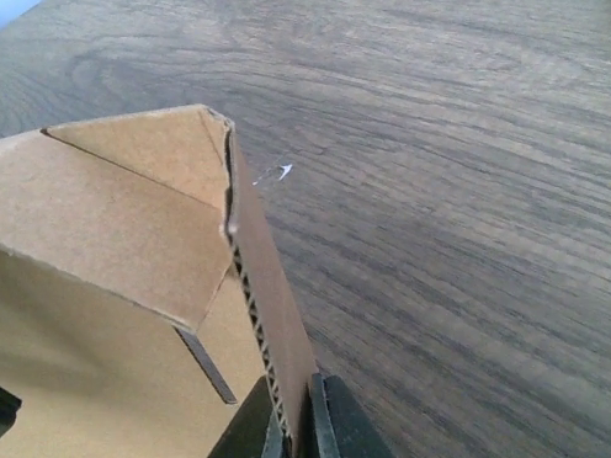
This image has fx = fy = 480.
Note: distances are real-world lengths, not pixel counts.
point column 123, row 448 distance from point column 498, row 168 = 18.2 centimeters.
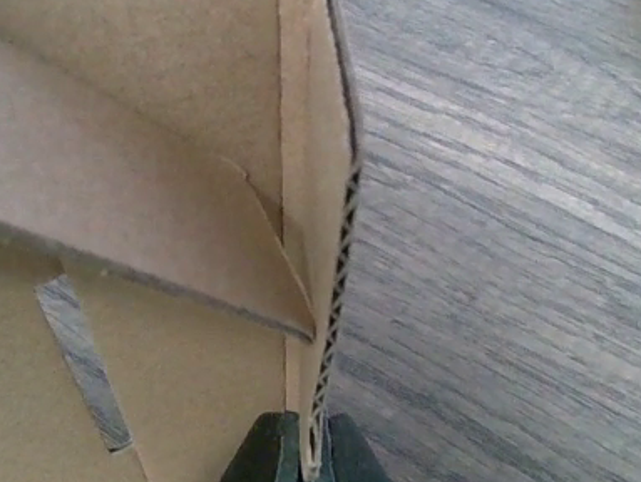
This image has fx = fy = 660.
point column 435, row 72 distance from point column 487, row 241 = 7.4 centimeters.
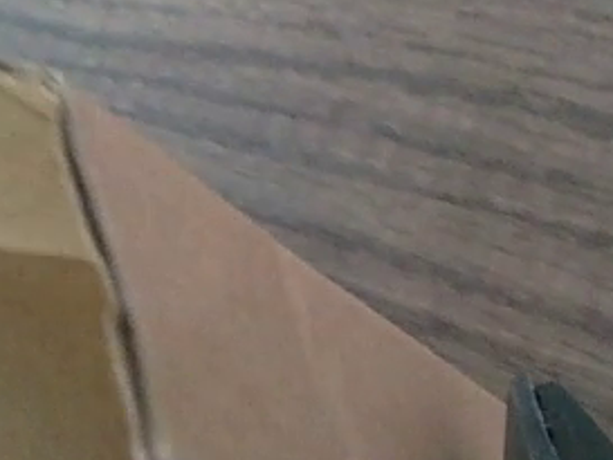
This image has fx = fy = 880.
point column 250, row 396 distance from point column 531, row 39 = 13.3 centimeters.
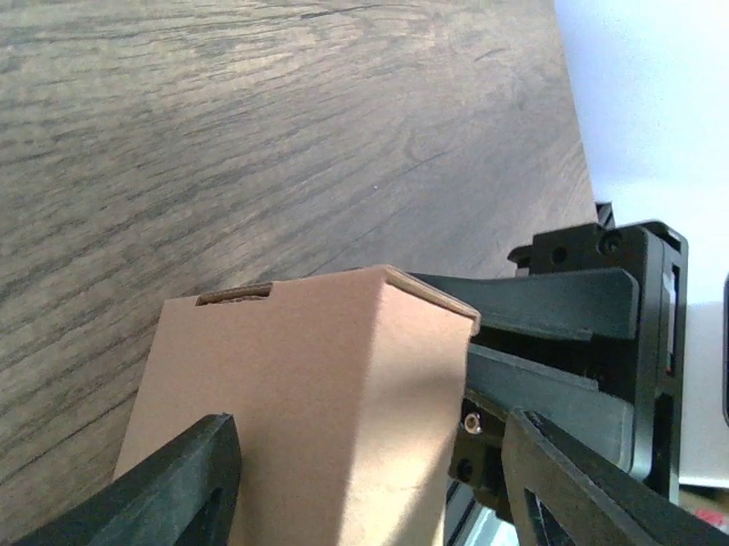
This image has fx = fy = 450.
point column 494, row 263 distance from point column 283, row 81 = 23.8 centimeters.
